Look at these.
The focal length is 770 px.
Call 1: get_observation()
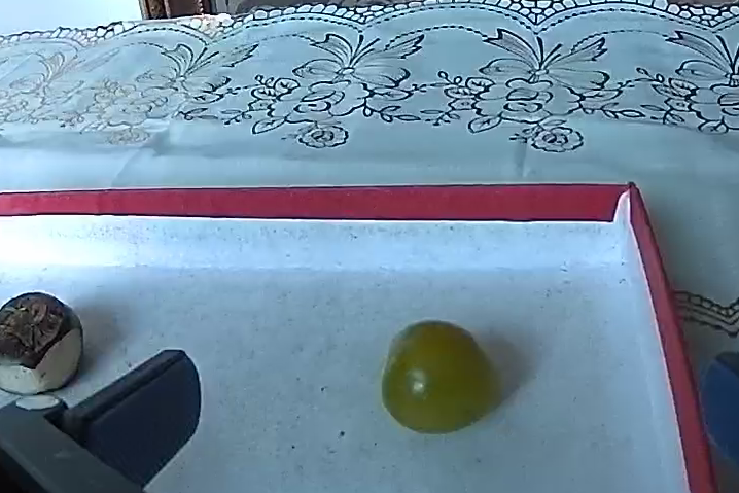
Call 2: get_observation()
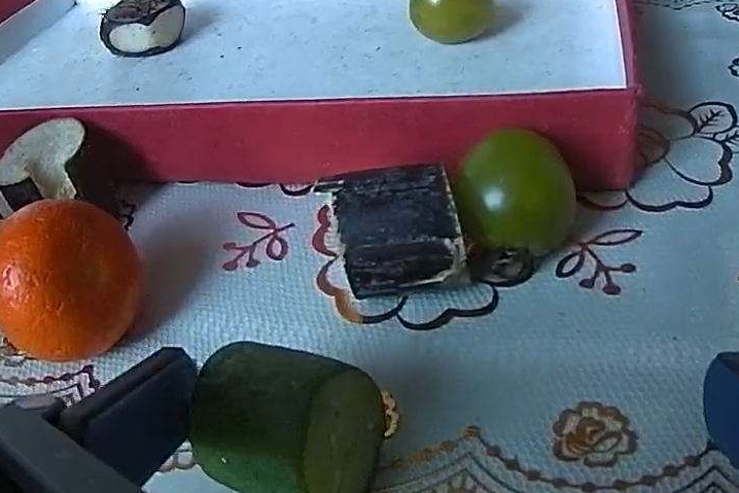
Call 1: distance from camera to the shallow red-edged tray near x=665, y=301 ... 22.2 centimetres
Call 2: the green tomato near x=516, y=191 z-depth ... 19.2 centimetres
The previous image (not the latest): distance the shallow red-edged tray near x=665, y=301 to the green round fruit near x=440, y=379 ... 7.1 centimetres
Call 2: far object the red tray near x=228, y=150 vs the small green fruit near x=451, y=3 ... the small green fruit
